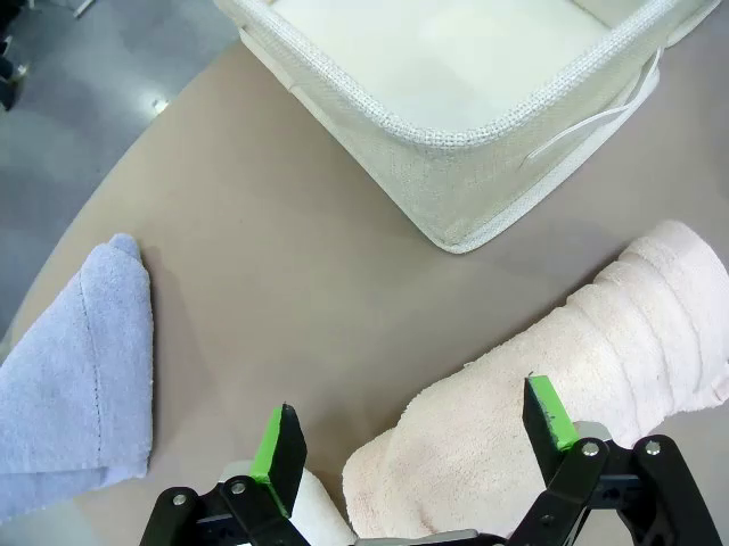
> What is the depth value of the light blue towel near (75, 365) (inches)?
It's 8.6 inches away.
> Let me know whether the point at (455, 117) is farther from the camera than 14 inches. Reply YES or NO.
NO
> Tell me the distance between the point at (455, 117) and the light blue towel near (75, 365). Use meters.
0.296 meters
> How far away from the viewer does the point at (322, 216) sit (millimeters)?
Maybe 266 millimeters.
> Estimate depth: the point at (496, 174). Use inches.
5.8 inches, roughly.
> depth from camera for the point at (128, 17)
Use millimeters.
1635 millimeters from the camera.
